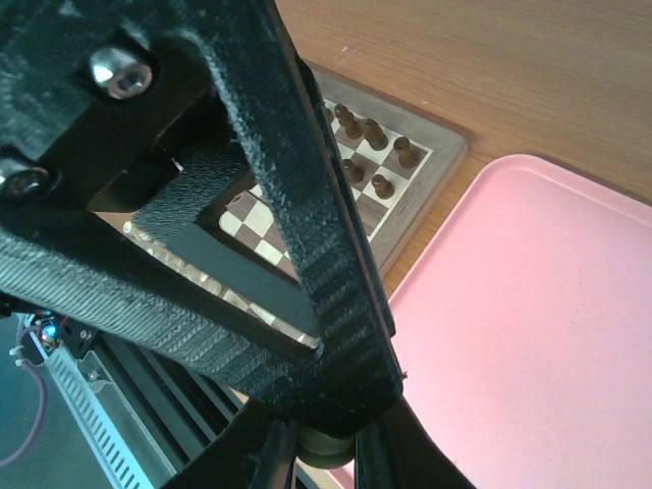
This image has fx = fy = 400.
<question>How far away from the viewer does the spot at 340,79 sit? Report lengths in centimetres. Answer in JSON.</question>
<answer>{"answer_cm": 43.1}</answer>
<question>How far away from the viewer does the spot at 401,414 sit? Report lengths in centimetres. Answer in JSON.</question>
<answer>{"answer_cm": 6.6}</answer>
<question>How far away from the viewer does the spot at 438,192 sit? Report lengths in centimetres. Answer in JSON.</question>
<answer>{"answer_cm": 34.2}</answer>
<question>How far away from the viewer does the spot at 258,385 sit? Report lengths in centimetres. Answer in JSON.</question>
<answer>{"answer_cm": 6.5}</answer>
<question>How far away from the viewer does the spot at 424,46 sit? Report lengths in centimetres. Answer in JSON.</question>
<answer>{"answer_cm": 39.8}</answer>
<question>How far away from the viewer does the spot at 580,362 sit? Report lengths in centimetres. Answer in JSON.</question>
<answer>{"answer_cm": 28.1}</answer>
